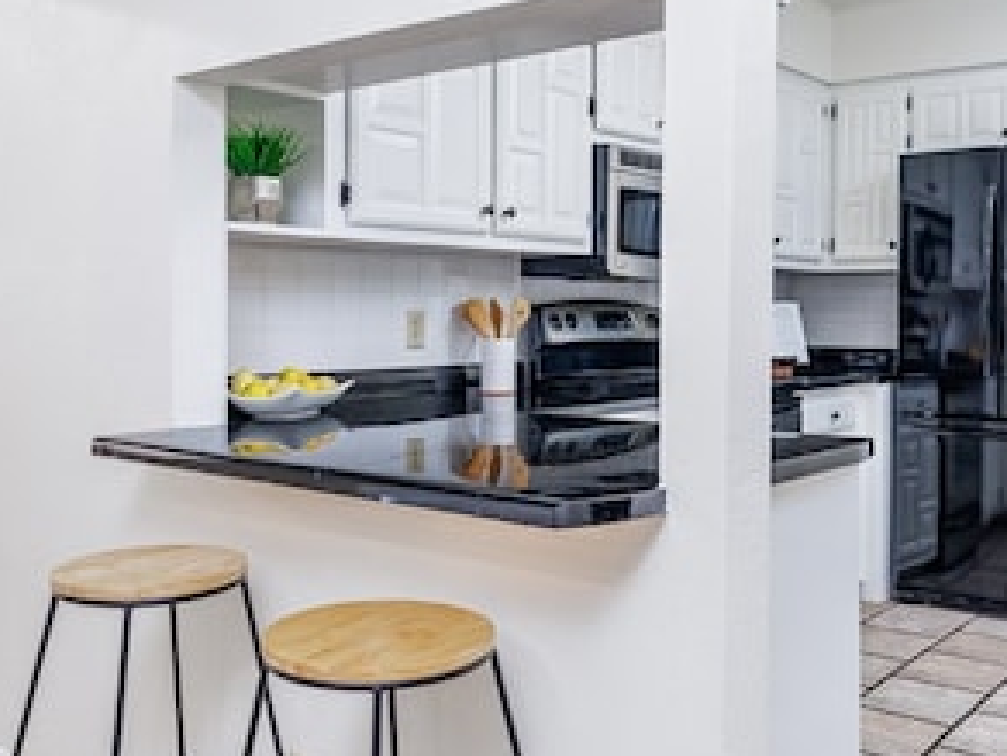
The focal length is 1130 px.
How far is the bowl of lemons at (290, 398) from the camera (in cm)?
257.7
